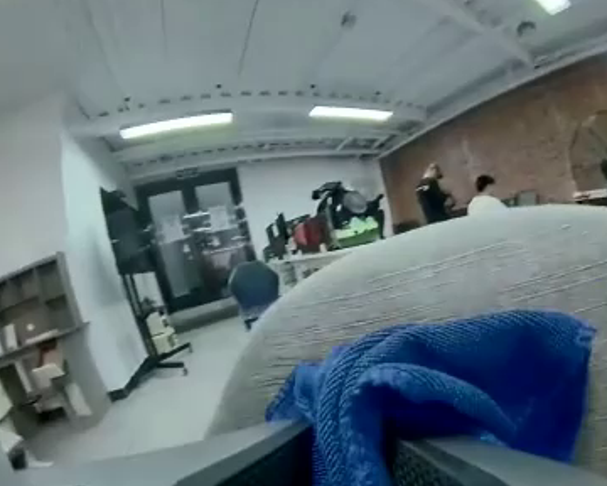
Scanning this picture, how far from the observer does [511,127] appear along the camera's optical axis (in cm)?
283.5

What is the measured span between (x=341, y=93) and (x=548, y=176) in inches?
119.78

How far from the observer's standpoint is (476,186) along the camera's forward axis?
8.816 feet

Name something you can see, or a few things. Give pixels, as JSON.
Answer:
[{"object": "cloth", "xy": [447, 382]}]

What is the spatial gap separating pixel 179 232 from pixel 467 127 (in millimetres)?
5138

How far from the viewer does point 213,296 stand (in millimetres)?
4620

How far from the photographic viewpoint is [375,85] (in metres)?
3.417

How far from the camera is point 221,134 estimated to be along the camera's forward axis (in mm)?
3933

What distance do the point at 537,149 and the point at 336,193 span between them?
3.085 meters

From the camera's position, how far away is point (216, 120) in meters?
2.916

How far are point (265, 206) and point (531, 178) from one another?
4.311 m

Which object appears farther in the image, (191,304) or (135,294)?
(191,304)

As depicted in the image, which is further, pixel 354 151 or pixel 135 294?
pixel 354 151

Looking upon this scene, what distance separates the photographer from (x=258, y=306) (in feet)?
7.255

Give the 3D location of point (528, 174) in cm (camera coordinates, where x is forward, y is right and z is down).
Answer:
(270.8, 296.8, -109.9)

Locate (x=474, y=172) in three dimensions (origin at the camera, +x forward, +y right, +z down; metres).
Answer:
(3.537, 2.641, -1.231)

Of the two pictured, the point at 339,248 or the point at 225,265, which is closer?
the point at 339,248

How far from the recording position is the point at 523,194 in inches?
102.07
